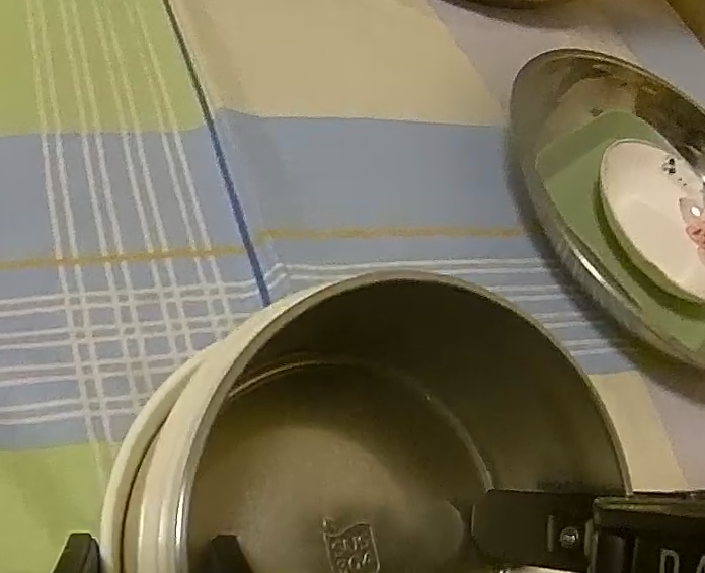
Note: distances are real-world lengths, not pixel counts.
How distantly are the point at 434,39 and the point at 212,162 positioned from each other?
18.3 cm

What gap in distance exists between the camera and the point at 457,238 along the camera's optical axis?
1.133 ft

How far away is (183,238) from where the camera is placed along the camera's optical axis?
0.295 m

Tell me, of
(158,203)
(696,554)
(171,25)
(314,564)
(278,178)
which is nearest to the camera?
(696,554)

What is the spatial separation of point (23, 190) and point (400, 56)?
0.742 ft

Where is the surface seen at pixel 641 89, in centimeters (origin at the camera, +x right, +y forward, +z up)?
(18.0, 42.6, 12.0)

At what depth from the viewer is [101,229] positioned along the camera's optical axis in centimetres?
28.4

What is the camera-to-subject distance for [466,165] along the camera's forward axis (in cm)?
37.7

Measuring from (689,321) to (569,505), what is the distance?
0.797 ft

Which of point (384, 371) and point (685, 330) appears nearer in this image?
point (384, 371)

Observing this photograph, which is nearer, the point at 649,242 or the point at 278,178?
the point at 278,178

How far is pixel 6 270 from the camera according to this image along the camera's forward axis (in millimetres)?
259

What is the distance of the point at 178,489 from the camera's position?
11.7 centimetres

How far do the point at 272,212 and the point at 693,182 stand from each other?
25.5cm

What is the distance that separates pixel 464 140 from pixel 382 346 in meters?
0.233

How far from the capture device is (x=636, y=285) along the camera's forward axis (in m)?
0.364

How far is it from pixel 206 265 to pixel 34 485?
11.0 cm

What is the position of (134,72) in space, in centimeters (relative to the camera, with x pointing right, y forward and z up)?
(-10.0, 34.2, 10.5)

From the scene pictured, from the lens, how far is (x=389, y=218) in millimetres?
337

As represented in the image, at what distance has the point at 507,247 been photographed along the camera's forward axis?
35.3cm

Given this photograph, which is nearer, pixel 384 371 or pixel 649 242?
pixel 384 371

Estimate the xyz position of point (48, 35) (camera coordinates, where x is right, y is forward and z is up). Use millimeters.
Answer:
(-144, 339, 128)

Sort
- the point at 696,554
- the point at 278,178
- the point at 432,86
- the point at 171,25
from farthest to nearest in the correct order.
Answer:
1. the point at 432,86
2. the point at 171,25
3. the point at 278,178
4. the point at 696,554
